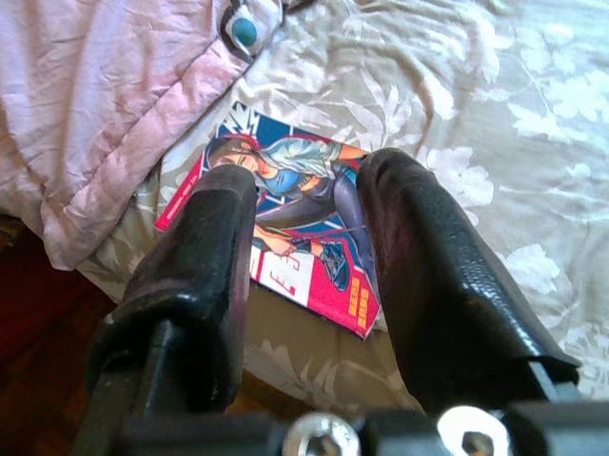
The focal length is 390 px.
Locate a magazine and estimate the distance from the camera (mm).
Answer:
(286, 238), 319 mm

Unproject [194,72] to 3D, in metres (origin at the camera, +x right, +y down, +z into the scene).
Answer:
(-0.108, -0.153, 0.381)

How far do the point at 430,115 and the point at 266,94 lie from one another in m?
0.168

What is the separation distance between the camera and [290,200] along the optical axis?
0.332m

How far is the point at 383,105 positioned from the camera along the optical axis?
381mm

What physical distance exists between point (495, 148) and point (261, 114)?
0.736 feet

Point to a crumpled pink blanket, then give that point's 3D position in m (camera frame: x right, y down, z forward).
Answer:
(96, 114), at (-0.195, -0.105, 0.360)

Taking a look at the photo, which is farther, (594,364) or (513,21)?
(513,21)

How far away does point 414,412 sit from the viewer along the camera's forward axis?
5.3 centimetres

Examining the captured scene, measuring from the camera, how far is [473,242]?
6.4 cm

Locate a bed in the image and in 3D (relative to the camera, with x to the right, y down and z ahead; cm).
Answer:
(494, 124), at (18.5, -9.6, 36.3)

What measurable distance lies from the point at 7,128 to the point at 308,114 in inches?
11.19

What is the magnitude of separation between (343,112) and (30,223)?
1.073ft

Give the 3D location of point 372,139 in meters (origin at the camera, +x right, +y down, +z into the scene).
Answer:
(0.068, -0.082, 0.364)

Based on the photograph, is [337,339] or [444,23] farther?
[444,23]

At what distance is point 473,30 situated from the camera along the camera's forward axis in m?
0.413

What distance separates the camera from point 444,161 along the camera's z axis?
35.0 cm

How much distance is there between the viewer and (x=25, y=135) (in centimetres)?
35.5

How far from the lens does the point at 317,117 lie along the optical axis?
38.2cm

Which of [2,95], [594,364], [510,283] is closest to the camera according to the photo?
[510,283]
